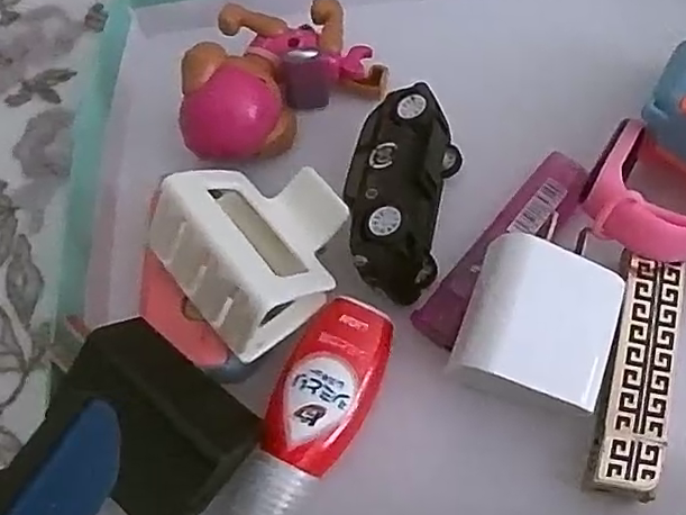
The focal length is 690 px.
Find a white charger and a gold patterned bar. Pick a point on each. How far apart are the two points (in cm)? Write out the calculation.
White charger: pixel (539, 328), depth ~ 18.7 cm
Gold patterned bar: pixel (625, 455), depth ~ 18.4 cm
Gap across the image ~ 4.7 cm
Depth gap = 18.7 - 18.4 = 0.3 cm
Total distance = sqrt(gap across the image**2 + depth gap**2) = sqrt(4.7**2 + 0.3**2) = 4.7 cm
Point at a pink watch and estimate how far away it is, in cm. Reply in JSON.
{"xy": [620, 217], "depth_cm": 20.6}
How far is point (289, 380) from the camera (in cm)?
19.7
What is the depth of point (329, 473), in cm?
20.0
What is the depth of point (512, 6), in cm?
29.6
